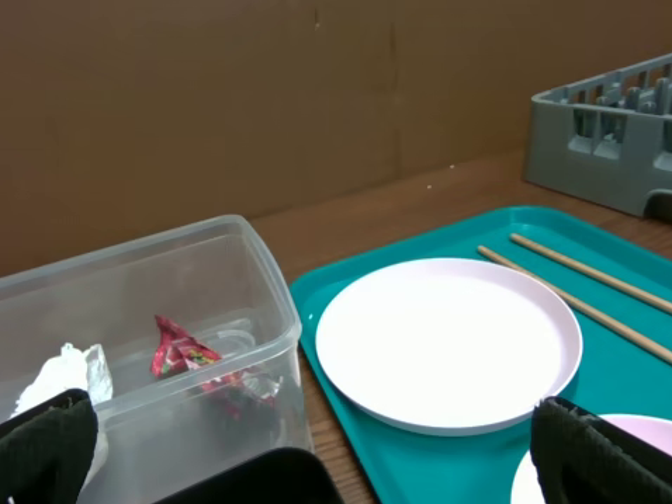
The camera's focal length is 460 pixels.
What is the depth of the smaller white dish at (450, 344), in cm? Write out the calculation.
Physical size ≈ 18.0 cm
Edge pixels: (317, 347), (581, 347)
Apparent size = 581 − 317 = 264 px
Depth = focal length × physical size / apparent size = 460 × 18.0 / 264 = 31.4 cm
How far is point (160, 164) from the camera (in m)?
0.563
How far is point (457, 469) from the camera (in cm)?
25.9
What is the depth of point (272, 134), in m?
0.585
